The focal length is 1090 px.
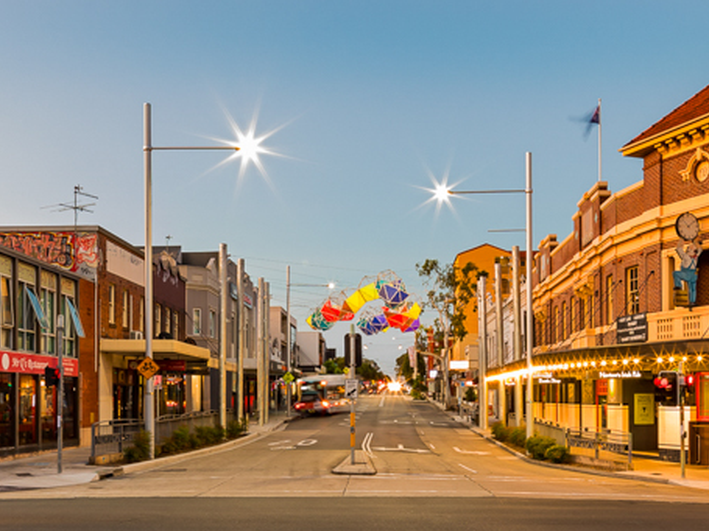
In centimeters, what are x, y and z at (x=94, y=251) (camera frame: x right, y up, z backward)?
(-976, 52, -4106)

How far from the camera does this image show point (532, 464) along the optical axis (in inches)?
1314

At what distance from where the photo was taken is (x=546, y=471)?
101 feet

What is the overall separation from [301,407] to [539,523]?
63.4m

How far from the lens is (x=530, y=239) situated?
123 feet

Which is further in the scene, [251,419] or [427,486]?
[251,419]

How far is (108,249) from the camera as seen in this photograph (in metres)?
42.6

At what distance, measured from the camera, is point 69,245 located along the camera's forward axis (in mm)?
41327

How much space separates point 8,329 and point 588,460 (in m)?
17.9

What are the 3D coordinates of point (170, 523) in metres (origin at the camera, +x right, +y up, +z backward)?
(-2.62, -3.69, -15.58)

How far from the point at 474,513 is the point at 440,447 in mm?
24497

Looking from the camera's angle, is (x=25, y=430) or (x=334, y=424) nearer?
(x=25, y=430)

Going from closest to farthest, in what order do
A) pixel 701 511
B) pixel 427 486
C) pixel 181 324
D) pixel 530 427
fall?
pixel 701 511
pixel 427 486
pixel 530 427
pixel 181 324

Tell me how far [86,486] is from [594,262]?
26.0m

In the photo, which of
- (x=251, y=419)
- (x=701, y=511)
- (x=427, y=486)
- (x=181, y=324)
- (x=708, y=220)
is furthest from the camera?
(x=251, y=419)

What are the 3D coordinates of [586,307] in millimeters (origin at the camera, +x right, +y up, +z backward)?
(10086, -1829, -47129)

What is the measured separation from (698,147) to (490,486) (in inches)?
559

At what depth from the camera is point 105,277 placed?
1657 inches

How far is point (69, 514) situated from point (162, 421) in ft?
65.2

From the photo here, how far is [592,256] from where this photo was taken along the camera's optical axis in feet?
145

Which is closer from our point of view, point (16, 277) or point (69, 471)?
point (69, 471)

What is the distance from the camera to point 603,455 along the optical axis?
35.9 metres

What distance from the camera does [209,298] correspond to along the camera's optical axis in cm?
6495
